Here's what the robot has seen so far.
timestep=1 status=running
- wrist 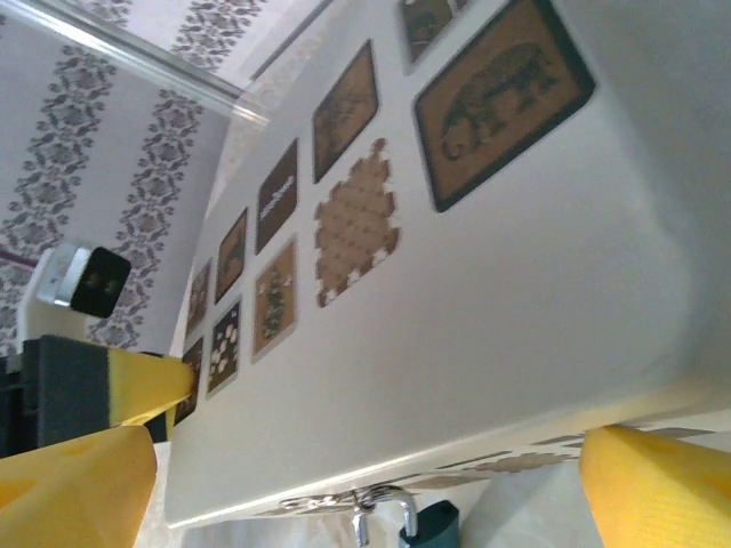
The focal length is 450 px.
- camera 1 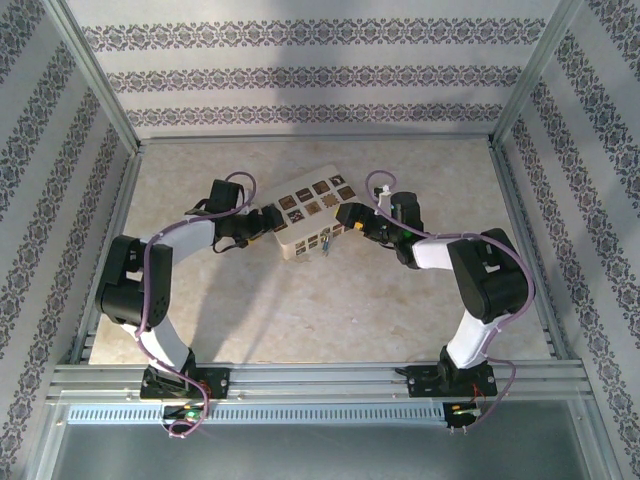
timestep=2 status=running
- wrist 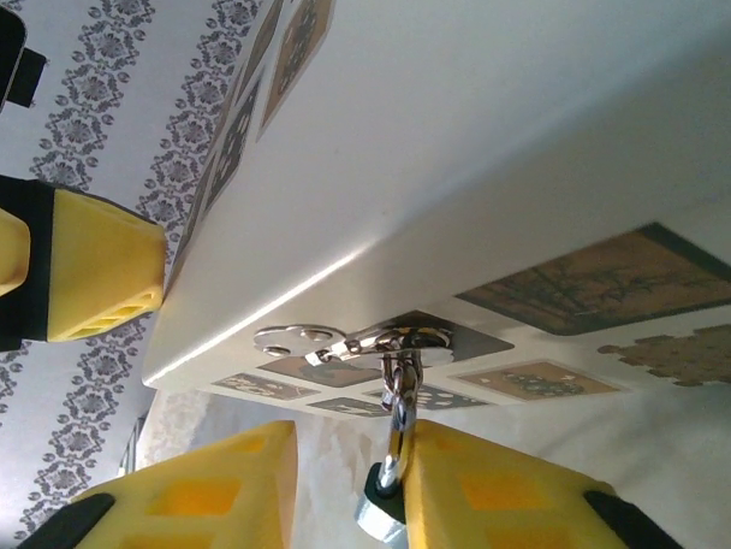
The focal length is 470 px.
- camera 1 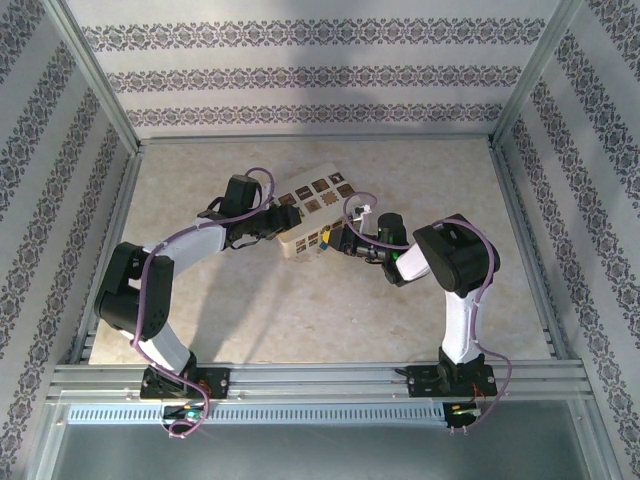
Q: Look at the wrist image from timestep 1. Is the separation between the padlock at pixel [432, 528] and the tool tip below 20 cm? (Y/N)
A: Y.
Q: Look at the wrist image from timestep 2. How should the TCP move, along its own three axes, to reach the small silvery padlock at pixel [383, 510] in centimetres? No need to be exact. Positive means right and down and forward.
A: (1, 1, -1)
